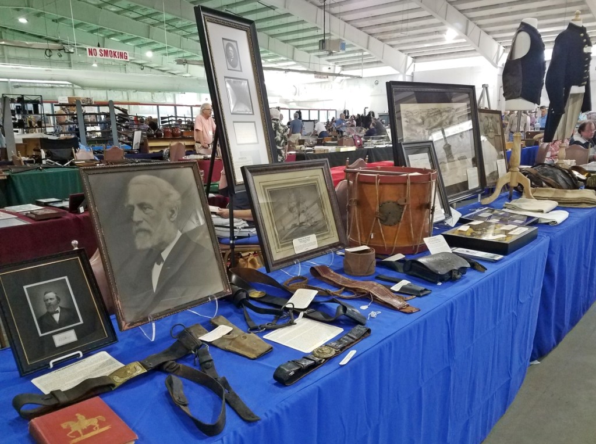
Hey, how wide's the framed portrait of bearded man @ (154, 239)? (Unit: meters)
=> 0.48
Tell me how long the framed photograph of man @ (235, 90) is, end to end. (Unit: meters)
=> 0.76
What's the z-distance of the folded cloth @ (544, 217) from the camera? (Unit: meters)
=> 3.02
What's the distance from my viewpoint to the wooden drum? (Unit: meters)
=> 2.30
